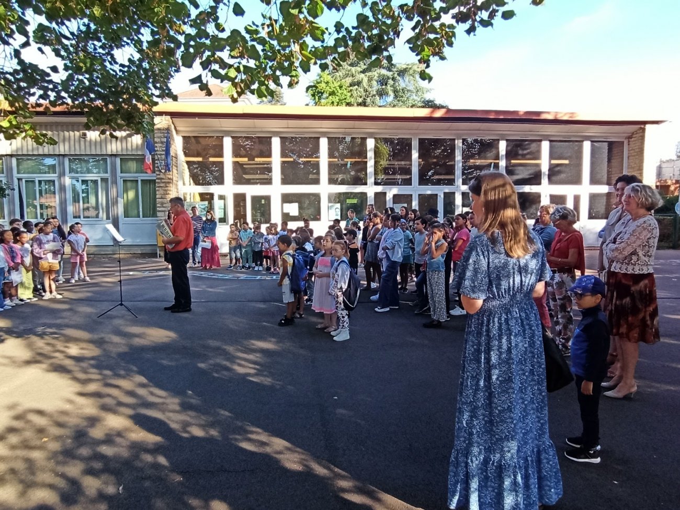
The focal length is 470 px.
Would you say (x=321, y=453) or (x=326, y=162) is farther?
(x=326, y=162)

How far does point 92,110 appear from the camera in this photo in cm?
662

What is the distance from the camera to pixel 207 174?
18.6m

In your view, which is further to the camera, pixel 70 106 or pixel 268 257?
pixel 268 257

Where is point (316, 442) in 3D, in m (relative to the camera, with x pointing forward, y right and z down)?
(3.75, -0.18, 1.48)

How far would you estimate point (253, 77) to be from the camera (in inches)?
203

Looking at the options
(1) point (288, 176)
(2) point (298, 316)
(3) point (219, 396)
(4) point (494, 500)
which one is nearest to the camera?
(4) point (494, 500)

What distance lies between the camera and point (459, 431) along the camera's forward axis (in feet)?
8.76

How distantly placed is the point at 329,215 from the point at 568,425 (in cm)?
1534

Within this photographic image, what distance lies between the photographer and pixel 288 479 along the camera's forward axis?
322cm

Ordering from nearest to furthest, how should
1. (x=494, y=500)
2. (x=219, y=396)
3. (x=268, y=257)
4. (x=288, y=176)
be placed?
(x=494, y=500)
(x=219, y=396)
(x=268, y=257)
(x=288, y=176)

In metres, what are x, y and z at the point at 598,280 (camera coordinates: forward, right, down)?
(3.55, 1.93, 0.19)

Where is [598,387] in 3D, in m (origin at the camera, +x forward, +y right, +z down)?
(3.38, 1.84, 0.95)

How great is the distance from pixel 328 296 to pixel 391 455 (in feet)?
11.9

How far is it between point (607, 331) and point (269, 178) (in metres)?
16.3

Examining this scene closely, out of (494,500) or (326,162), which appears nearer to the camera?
(494,500)

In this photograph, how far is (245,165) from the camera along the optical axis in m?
18.6

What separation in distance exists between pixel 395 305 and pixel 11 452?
6492mm

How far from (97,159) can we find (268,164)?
22.4 ft

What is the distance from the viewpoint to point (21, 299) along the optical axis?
30.9 ft

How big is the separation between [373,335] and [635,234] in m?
3.79

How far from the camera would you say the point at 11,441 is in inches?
149

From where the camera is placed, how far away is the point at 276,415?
14.0ft
